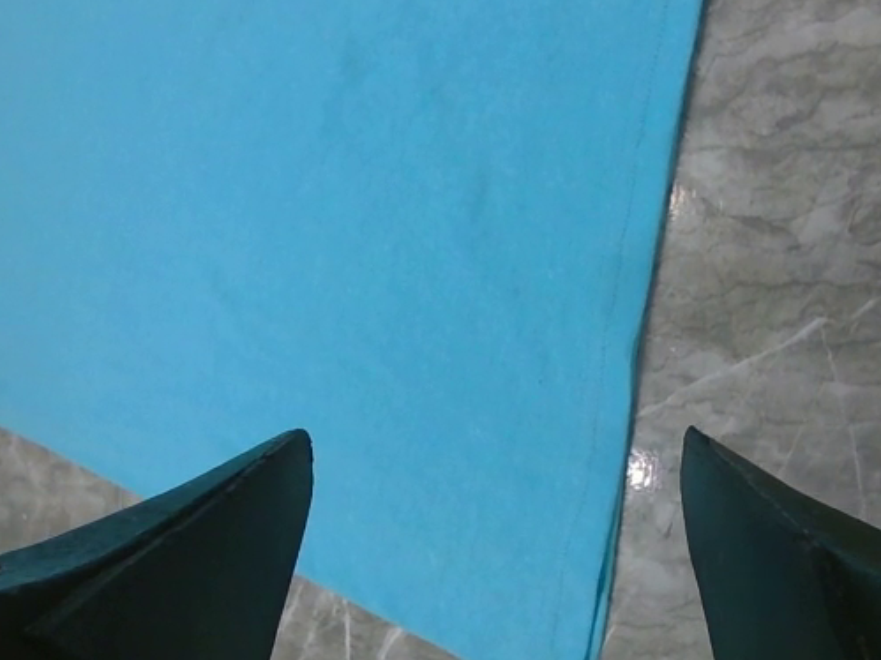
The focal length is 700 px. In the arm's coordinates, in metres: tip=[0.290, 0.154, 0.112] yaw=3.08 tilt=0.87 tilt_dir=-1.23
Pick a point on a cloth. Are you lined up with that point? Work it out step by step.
Cloth: at (336, 191)
Spot straight below the gripper: (630, 391)
Error right in the picture ≈ -0.121 m
Error up in the picture ≈ 0.076 m
Picture right, in the arm's axes = (cos(yaw), sin(yaw)) = (cos(3.08), sin(3.08)) = (-0.998, 0.062)
Picture up, in the arm's axes = (-sin(yaw), cos(yaw)) = (-0.062, -0.998)
Move = error right × picture right + error up × picture up = -0.121 × (-0.998, 0.062) + 0.076 × (-0.062, -0.998) = (0.116, -0.083) m
New position = tip + move = (0.290, 0.154) + (0.116, -0.083) = (0.406, 0.071) m
Length of the move = √(0.116² + (-0.083)²) = 0.143 m
Lined up (within 0.02 m)? 0.143 ≥ 0.02, so no
